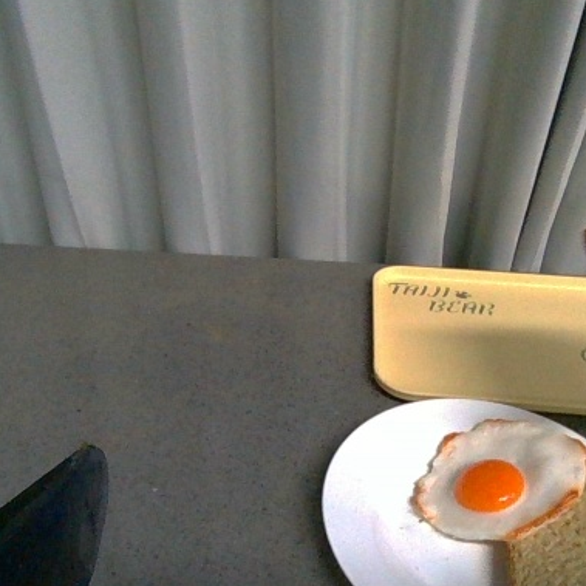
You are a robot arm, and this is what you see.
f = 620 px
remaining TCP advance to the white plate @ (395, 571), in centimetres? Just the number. 15.9
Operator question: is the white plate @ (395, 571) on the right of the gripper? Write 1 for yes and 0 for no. 1
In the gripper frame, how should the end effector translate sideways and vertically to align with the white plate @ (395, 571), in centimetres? right 4.9, down 22.1
